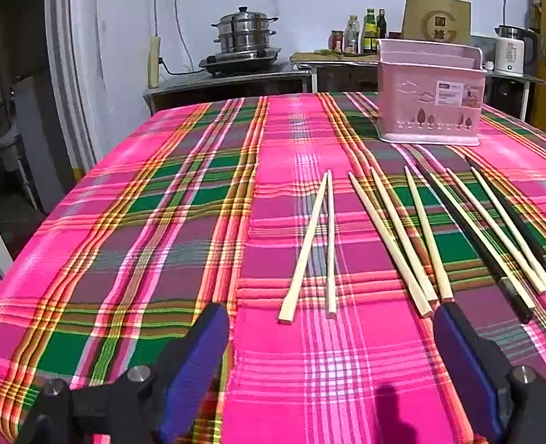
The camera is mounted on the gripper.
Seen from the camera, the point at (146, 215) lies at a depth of 0.31 meters.
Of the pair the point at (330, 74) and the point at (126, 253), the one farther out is the point at (330, 74).
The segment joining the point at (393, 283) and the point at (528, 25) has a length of 2.11 meters.
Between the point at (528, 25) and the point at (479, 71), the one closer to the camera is the point at (479, 71).
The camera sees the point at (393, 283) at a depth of 0.20 meters.
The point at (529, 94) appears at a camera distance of 1.14 meters.
